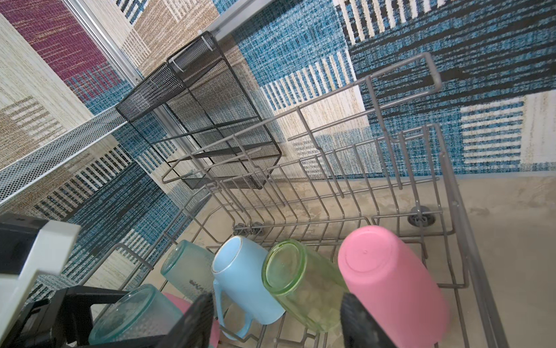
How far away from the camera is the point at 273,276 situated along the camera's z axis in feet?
0.854

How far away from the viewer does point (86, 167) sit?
0.630 meters

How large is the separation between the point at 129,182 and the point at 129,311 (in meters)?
0.605

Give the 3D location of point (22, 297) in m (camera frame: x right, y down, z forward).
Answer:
(-0.168, 0.077, 0.146)

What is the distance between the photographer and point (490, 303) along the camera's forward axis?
0.130 m

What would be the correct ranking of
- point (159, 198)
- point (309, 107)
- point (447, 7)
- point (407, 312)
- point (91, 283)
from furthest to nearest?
point (159, 198), point (91, 283), point (309, 107), point (447, 7), point (407, 312)

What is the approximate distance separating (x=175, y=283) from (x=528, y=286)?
0.450 metres

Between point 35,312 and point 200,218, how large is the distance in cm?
57.1

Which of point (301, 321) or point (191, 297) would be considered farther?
point (191, 297)

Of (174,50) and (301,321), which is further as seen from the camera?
(174,50)

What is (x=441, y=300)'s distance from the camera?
21.8 centimetres

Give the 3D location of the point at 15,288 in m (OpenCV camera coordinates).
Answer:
(-0.171, 0.070, 0.144)

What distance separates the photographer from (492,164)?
387 mm

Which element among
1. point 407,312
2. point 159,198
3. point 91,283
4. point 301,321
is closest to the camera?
point 407,312

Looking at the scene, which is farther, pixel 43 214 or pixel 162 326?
pixel 43 214

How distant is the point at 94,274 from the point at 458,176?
35.70 inches

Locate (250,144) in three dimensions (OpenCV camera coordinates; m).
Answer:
(-0.076, -0.077, 0.632)

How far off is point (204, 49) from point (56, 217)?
21.83 inches

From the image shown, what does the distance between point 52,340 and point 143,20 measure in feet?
2.069

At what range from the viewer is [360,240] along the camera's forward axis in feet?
0.719

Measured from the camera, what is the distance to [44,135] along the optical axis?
0.570m

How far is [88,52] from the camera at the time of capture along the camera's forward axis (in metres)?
0.648

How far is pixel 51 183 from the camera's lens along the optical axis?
0.576 m
